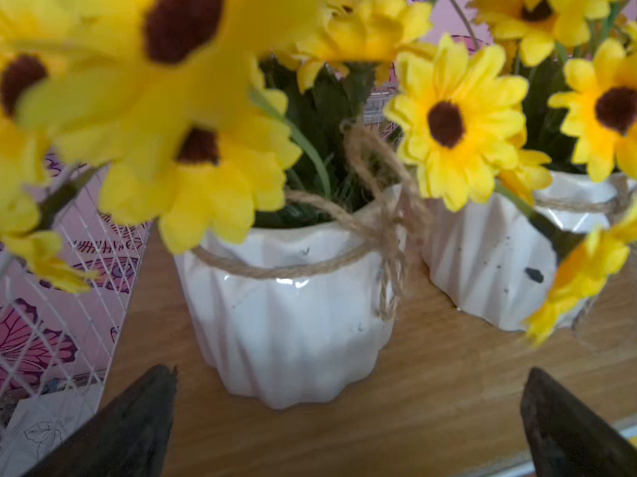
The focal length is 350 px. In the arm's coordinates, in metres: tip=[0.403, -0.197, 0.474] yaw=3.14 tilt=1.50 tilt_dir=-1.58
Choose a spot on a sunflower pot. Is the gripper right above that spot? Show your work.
Sunflower pot: at (488, 254)
Going straight down, the gripper lands at: (344, 476)
Gap right in the picture ~ 0.061 m
Gap up in the picture ~ 0.059 m
Picture right, in the arm's axes = (cos(yaw), sin(yaw)) = (cos(3.14), sin(3.14)) = (-1.000, 0.002)
Picture up, in the arm's axes = (-sin(yaw), cos(yaw)) = (-0.002, -1.000)
Move = gap right * picture right + gap up * picture up = 0.061 * (-1.000, 0.002) + 0.059 * (-0.002, -1.000) = (-0.061, -0.059) m
New position = tip + move = (0.403, -0.197) + (-0.061, -0.059) = (0.342, -0.256) m
Distance to move = sqrt((-0.061)**2 + (-0.059)**2) = 0.085 m
Lined up (within 0.02 m)? 0.085 >= 0.02, so no
